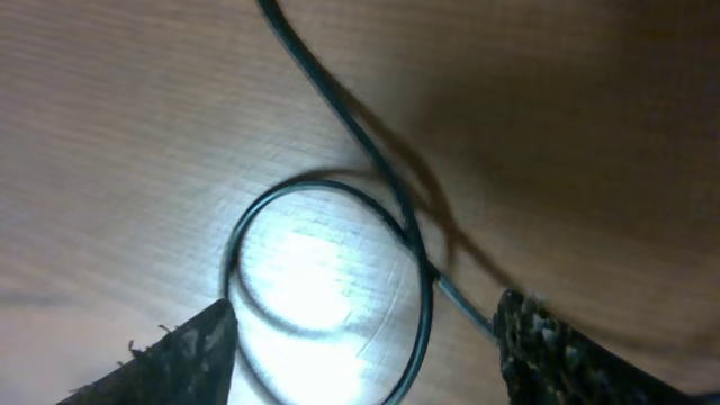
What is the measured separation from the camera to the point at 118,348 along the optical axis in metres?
0.180

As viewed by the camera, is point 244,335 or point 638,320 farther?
point 244,335

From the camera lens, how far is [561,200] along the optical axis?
5.30 inches

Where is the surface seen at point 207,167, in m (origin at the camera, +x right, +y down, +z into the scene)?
(-0.063, -0.014, 0.154)

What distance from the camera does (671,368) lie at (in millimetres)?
140

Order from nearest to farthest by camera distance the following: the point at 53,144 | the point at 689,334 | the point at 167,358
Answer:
1. the point at 167,358
2. the point at 689,334
3. the point at 53,144

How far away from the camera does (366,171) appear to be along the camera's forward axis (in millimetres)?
144

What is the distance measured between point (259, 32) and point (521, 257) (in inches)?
5.24

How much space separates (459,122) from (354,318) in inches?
3.61

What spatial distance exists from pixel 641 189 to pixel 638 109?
28mm

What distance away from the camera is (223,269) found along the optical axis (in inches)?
6.38

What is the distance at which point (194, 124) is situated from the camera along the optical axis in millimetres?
151

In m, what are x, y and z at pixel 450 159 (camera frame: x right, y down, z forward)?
(0.035, -0.016, 0.138)

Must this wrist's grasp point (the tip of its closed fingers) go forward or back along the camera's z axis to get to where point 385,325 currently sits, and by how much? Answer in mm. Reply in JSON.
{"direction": "forward", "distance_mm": 61}

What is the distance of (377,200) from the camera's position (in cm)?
14.5

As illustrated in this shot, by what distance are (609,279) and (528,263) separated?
3.0cm

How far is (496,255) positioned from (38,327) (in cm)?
22.7

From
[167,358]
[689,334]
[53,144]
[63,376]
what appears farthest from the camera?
[63,376]

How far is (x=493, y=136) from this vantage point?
134 mm

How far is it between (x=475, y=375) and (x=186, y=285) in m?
0.134

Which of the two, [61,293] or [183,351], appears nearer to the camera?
[183,351]

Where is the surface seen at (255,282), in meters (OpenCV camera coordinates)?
(-0.044, 0.036, 0.161)

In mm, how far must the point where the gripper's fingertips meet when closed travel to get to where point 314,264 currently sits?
63

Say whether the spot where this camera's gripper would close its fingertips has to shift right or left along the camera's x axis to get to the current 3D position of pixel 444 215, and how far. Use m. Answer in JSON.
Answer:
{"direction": "right", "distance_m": 0.035}

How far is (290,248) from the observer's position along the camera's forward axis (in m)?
0.155

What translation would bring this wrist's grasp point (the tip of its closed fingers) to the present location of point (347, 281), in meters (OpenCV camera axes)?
(-0.004, -0.001, 0.059)

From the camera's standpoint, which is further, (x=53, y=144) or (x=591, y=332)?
(x=53, y=144)
